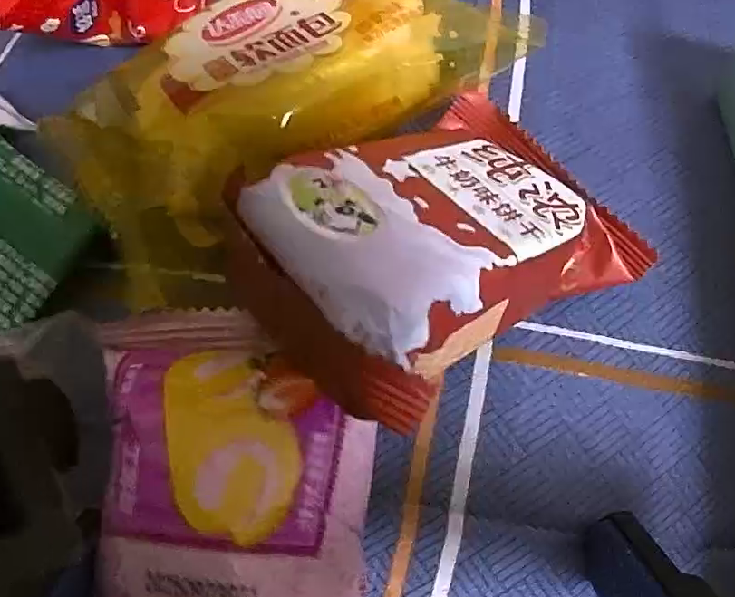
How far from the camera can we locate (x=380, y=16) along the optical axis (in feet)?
0.373

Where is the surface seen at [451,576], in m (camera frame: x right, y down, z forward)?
(0.018, 0.057, 0.104)

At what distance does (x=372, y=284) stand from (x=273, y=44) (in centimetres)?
6.4

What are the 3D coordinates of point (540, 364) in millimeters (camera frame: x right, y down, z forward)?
(39, 14, 119)

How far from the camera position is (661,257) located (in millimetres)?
127

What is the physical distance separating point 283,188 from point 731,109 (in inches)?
5.41

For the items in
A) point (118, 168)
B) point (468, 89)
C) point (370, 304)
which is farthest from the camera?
point (468, 89)

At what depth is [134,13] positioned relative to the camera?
0.151m

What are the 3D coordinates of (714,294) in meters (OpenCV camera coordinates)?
(0.089, -0.003, 0.122)

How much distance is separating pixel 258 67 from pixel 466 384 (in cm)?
8.0

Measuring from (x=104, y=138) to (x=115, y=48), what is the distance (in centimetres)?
8.1

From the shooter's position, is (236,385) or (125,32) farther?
(125,32)

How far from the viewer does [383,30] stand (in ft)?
0.370

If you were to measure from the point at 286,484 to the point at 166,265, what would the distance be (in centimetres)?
5.4

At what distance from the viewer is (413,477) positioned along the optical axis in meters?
0.112

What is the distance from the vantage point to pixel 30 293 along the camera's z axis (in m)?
0.114

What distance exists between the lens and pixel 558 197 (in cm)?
10.9

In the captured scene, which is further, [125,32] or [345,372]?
[125,32]

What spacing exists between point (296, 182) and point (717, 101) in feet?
0.470

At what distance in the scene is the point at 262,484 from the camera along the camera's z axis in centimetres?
8.3

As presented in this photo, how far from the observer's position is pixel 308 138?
0.366ft

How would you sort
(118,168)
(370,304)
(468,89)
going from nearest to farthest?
1. (370,304)
2. (118,168)
3. (468,89)
